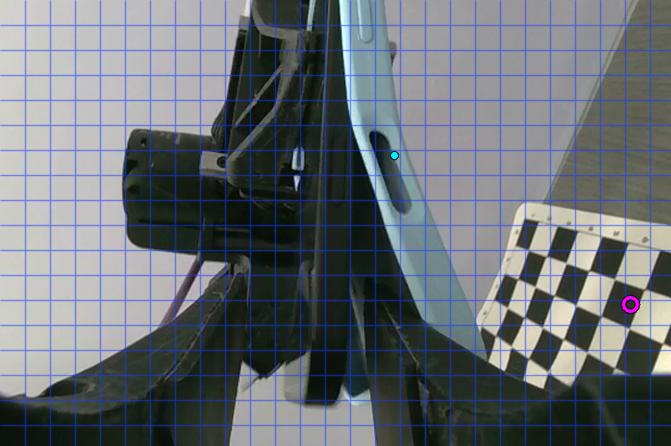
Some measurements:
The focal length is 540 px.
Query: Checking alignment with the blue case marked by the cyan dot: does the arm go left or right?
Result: Right
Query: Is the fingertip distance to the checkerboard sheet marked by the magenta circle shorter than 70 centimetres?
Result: Yes
